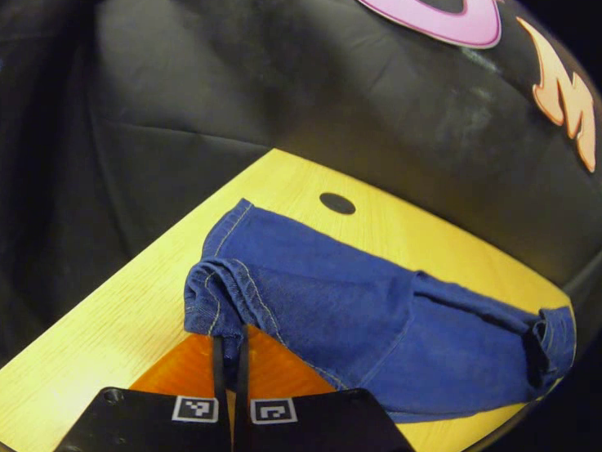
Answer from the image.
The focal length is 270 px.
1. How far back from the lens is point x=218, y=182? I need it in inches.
18.8 in
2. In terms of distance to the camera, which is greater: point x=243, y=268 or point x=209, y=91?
point x=209, y=91
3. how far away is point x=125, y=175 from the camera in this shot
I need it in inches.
17.5 in
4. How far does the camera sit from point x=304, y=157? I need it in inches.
18.2 in
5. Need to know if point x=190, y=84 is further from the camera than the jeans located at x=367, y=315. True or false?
true
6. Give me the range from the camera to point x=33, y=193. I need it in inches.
10.5 in
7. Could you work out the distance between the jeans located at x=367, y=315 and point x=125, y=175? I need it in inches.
20.8 in
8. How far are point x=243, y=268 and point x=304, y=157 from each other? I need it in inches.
13.5 in
